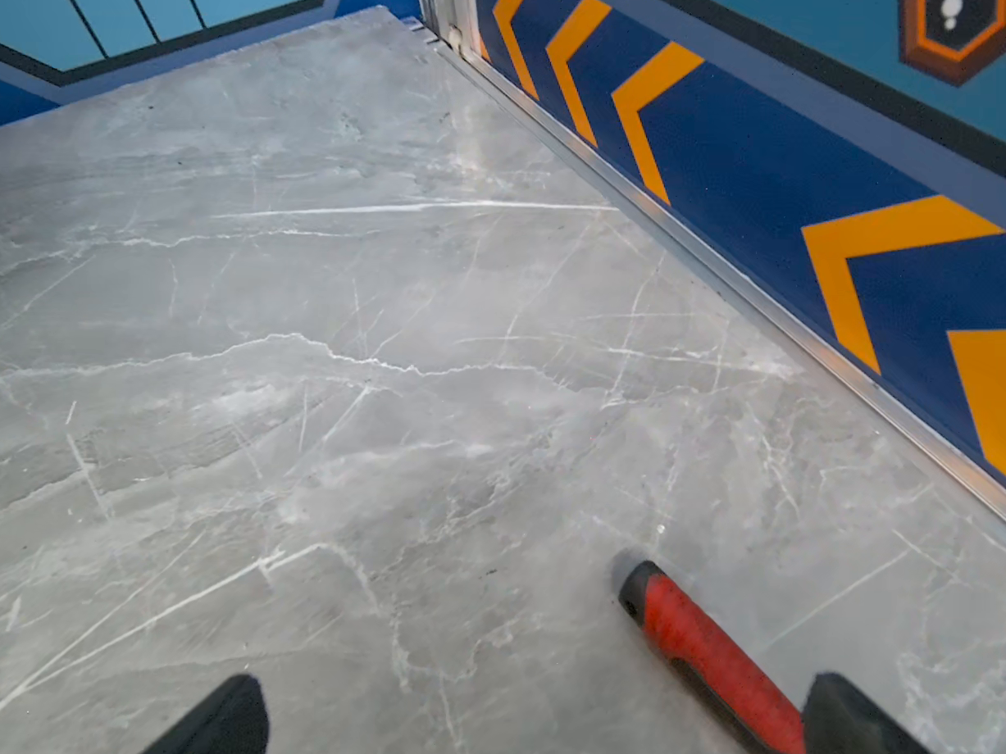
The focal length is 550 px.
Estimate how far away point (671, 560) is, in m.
0.193
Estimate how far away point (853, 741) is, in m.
0.080
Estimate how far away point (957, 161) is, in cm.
21.4
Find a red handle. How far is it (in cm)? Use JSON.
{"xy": [716, 670], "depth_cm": 15.7}
